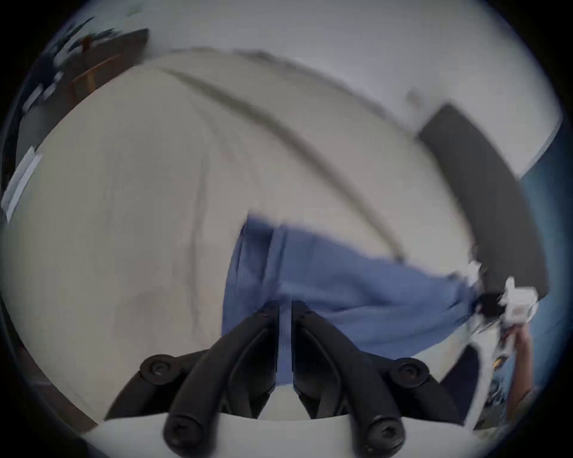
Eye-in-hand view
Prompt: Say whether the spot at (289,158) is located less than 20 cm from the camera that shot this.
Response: no

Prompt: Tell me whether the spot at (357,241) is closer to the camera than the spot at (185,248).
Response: no

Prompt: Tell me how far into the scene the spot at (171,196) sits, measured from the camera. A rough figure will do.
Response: 16 cm

